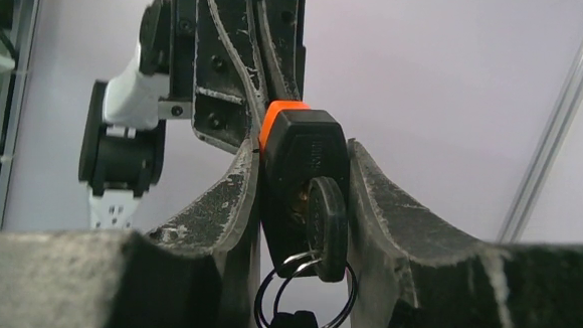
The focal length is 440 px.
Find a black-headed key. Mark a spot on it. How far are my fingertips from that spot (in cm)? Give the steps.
Where the fingertips would meet: at (309, 149), depth ≈ 14.9 cm
Black-headed key: at (328, 214), depth ≈ 10.7 cm
Ahead = object depth - fingertip depth = 10.7 - 14.9 = -4.2 cm
Right of the fingertips ≈ 0.5 cm
Down from the fingertips ≈ 1.1 cm
Total distance = √(ahead² + right² + down²) = √((-4.2)² + 0.5² + 1.1²) = 4.4 cm
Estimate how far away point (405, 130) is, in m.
0.865
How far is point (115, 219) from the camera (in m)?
0.513
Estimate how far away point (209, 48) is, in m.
0.187
